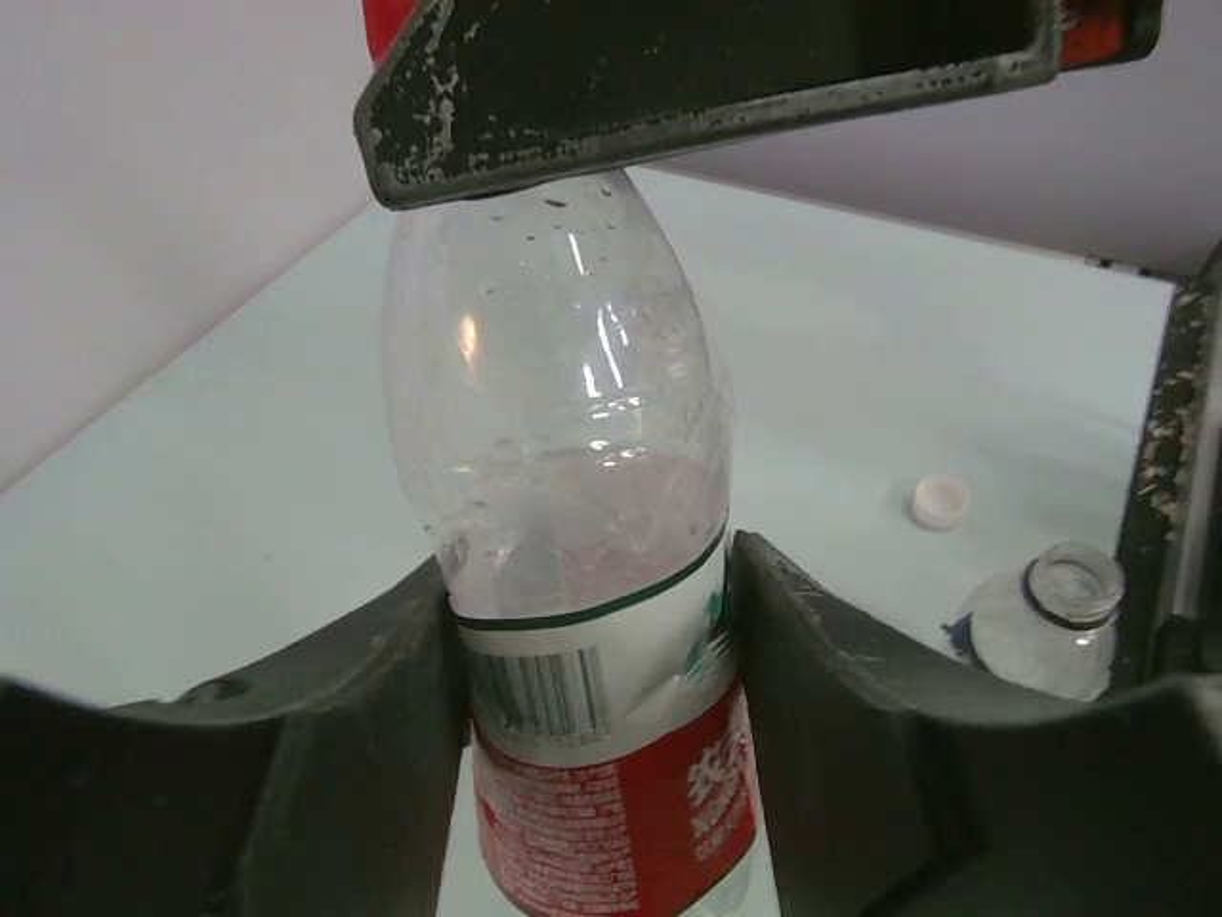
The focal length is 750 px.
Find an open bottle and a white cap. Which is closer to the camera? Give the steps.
Open bottle: at (1045, 612), depth ≈ 26.5 cm
White cap: at (940, 499), depth ≈ 45.7 cm
Compare the depths: 26.5 < 45.7
Closer: open bottle
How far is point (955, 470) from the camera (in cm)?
47.6
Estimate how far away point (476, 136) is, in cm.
9.6
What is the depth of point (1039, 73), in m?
0.079
